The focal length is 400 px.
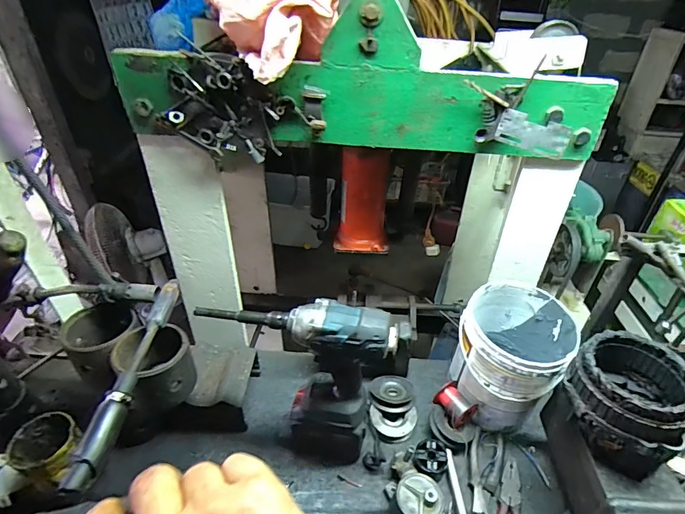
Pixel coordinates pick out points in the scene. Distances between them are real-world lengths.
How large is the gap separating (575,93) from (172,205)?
2.391ft

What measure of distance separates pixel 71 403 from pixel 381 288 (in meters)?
0.979

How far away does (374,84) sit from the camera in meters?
0.603

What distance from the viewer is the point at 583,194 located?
140.1 cm

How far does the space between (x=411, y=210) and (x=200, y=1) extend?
21.78 inches

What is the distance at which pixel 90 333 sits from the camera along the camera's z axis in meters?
0.590

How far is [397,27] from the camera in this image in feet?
1.817

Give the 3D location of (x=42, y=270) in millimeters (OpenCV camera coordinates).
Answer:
(-452, 20, 639)

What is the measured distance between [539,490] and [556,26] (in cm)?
76.8

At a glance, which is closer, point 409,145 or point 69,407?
point 409,145

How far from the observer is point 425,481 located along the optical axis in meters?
0.577

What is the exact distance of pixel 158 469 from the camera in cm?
22.8

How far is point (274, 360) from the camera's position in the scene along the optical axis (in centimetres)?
80.0

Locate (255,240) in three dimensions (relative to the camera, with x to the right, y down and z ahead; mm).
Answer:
(-246, -47, 1166)

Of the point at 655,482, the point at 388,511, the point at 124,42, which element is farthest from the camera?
the point at 124,42

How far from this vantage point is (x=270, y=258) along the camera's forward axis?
1.209 metres

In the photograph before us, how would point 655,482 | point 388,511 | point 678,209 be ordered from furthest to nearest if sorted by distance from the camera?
point 678,209 > point 388,511 > point 655,482

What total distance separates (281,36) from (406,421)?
2.025 ft

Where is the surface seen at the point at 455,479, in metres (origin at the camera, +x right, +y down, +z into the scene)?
(0.177, 0.345, 0.612)

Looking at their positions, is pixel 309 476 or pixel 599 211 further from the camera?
pixel 599 211

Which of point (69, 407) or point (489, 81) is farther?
point (69, 407)

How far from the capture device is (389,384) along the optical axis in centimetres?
72.4

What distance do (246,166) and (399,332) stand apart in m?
0.585
